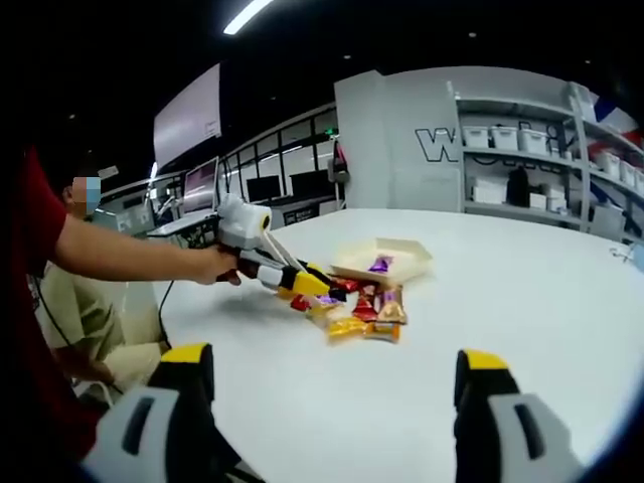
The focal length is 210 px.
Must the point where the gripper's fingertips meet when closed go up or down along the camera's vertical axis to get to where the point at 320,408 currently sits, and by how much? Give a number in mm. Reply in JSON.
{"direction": "down", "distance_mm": 82}

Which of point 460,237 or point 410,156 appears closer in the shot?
point 460,237

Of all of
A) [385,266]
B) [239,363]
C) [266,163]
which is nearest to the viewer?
[239,363]

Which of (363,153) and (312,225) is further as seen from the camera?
(363,153)

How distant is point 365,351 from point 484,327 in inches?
6.28

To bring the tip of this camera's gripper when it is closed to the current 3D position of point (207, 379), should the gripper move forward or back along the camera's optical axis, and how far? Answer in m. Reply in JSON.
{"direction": "back", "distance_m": 0.057}

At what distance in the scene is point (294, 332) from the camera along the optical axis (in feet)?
0.854

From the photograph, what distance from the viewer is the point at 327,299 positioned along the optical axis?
316mm

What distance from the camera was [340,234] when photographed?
0.718 metres

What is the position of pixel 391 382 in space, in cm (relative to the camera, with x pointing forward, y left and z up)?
(16.8, -5.7, -12.4)

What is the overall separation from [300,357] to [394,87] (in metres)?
2.963

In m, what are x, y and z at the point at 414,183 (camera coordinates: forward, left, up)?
(1.171, -0.501, 0.427)

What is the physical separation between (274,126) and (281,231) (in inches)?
147.75

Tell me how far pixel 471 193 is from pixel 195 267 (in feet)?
8.193

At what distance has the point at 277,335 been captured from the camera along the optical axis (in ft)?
0.836

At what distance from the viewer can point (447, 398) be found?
0.134 meters

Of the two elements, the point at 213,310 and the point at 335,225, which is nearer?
the point at 213,310

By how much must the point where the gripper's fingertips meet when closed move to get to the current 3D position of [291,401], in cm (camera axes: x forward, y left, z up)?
(3.0, 4.9, -8.2)

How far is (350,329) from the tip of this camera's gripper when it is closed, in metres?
0.118

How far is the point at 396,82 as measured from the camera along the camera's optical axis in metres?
1.932

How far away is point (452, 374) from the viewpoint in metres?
0.159

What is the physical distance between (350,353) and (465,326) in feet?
0.497

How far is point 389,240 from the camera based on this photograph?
49.1 centimetres

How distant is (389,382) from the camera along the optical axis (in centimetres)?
16.9

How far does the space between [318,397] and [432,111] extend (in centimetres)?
282.3

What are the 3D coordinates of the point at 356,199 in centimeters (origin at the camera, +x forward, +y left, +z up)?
(267.3, -32.2, 70.0)

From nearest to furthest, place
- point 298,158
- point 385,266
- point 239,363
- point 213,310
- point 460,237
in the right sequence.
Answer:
point 239,363
point 213,310
point 385,266
point 460,237
point 298,158
